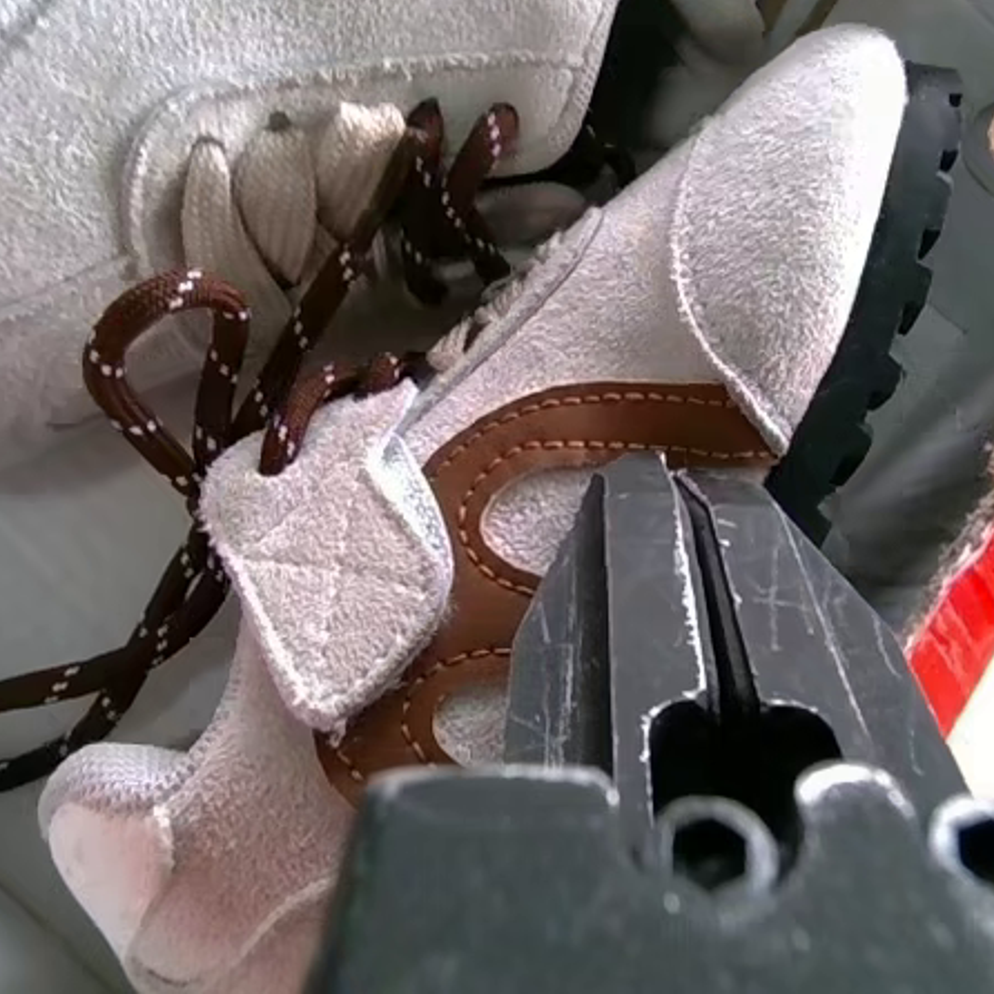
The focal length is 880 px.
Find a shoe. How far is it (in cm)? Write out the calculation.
Pixel: (386, 527)
Endpoints: (87, 911), (878, 36)
Apparent size = √((878 - 87)² + (911 - 36)²) = 1180 px
True size ≈ 15.1 cm
Distance from the camera = focal length · true size / apparent size = 880 · 15.1 / 1180 = 11.3 cm
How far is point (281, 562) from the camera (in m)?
0.10
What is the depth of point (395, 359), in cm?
11.6
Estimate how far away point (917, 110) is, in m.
0.12
